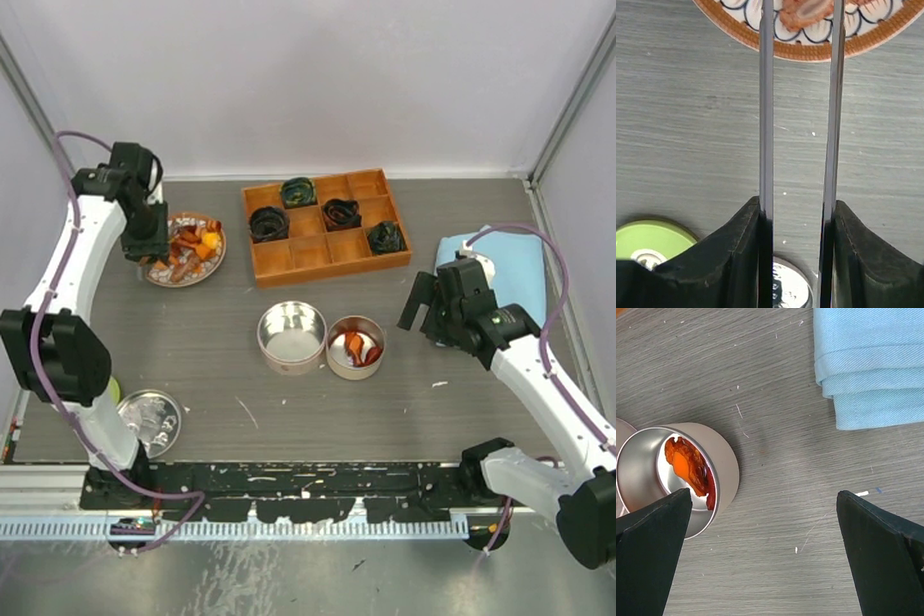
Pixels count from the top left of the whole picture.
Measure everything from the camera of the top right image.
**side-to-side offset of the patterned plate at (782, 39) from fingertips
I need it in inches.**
left: 0.4 inches

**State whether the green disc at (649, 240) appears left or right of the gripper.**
left

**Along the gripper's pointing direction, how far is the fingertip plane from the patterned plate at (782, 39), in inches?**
5.9 inches

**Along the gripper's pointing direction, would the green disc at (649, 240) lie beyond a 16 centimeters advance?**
no

